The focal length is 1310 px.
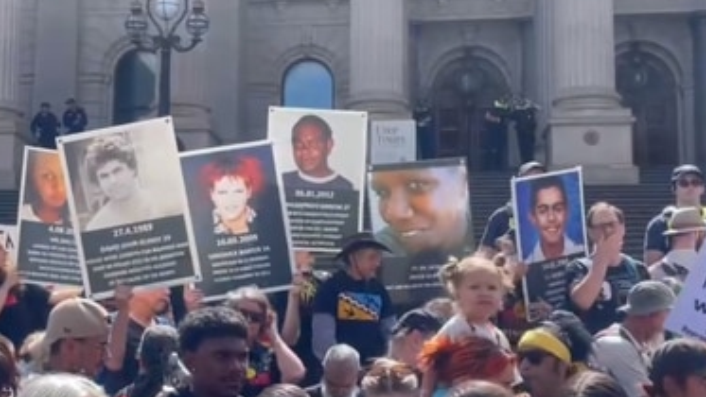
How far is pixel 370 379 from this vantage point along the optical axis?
451cm

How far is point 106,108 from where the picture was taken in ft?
102

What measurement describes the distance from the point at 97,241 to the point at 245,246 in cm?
103

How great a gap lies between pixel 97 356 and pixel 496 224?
591cm

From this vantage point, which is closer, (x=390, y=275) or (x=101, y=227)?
(x=101, y=227)

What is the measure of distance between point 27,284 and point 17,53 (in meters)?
19.1

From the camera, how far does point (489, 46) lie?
30.9 m

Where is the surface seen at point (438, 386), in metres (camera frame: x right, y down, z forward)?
(0.36, 0.80, 5.59)

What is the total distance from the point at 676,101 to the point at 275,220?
2261 centimetres

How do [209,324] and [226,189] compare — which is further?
[226,189]

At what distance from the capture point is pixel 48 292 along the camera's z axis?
9378mm

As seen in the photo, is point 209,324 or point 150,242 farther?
point 150,242

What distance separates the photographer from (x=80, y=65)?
31079 mm

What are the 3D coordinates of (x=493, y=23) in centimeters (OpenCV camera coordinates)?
(327, -409, 3081)

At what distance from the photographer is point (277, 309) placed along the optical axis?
32.2 ft

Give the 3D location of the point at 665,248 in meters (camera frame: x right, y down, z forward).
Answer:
(2.46, 0.40, 10.35)

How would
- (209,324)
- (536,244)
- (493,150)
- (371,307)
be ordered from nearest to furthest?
(209,324) < (371,307) < (536,244) < (493,150)

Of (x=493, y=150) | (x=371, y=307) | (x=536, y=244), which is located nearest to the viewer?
(x=371, y=307)

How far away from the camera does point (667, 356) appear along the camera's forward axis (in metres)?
5.15

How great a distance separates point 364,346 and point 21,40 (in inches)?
965

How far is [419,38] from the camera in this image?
102 feet

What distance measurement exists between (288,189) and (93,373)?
170 inches

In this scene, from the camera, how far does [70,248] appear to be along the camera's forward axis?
34.2 ft
